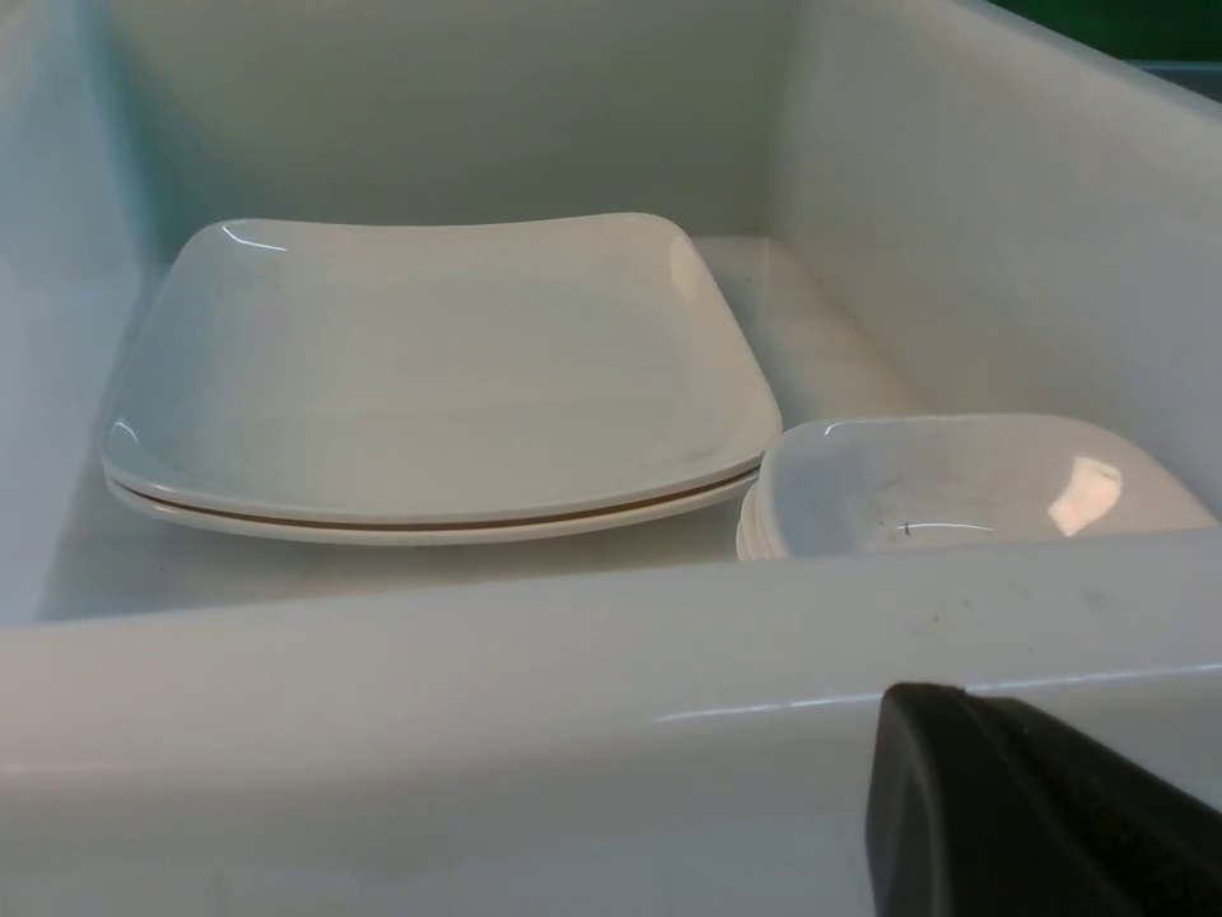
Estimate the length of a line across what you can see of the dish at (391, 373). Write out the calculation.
Actual span ~ 24.2 cm
Opposite edges: (119, 377), (756, 366)
Span in pixels = sqrt((756 - 119)**2 + (377 - 366)**2) = 637 px
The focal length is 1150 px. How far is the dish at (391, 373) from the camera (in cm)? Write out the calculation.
Distance from the camera = focal length * actual span / span in pixels = 1150 * 24.2 / 637 = 43.7 cm
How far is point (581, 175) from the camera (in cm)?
59.0
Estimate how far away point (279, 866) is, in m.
0.141
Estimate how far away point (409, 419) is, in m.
0.431
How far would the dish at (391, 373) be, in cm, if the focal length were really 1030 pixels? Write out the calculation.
Distance from the camera = focal length * actual span / span in pixels = 1030 * 24.2 / 637 = 39.1 cm
